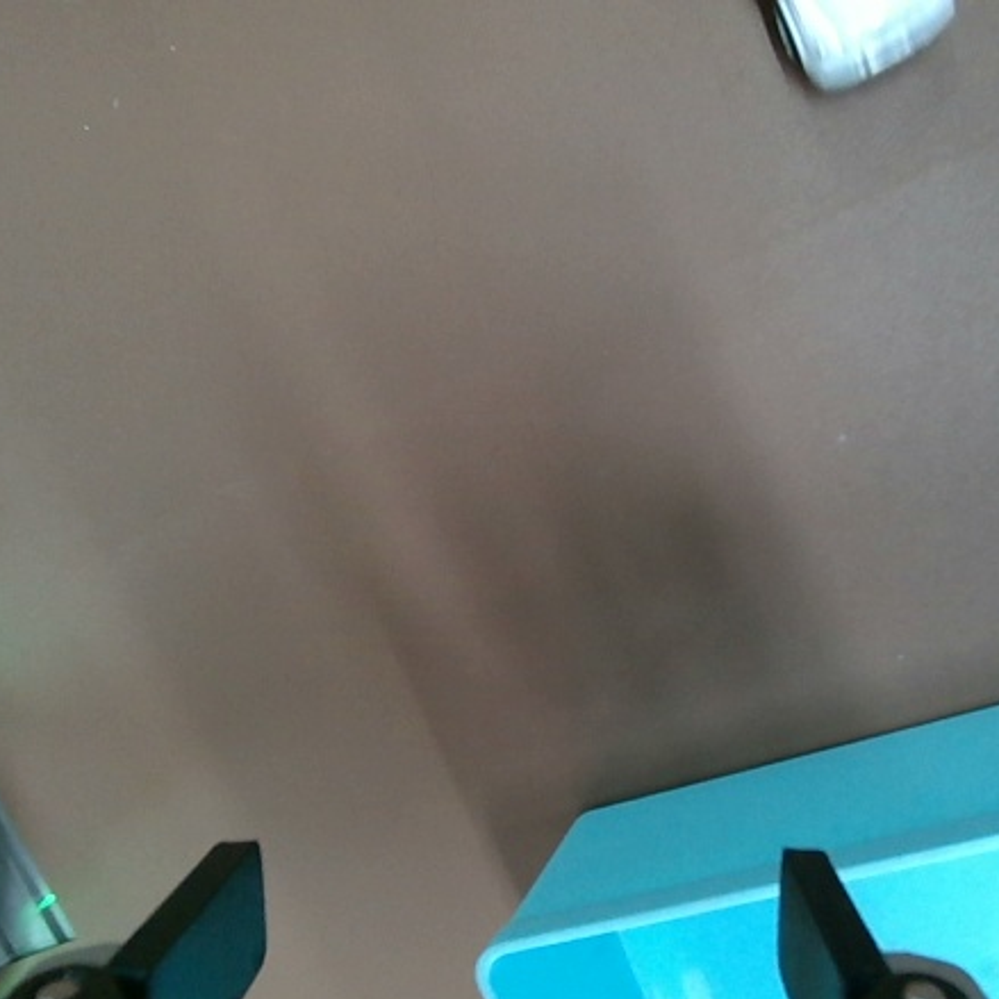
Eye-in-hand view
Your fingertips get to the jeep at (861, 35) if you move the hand 10.4 cm to the right, 21.6 cm up and 15.4 cm forward.
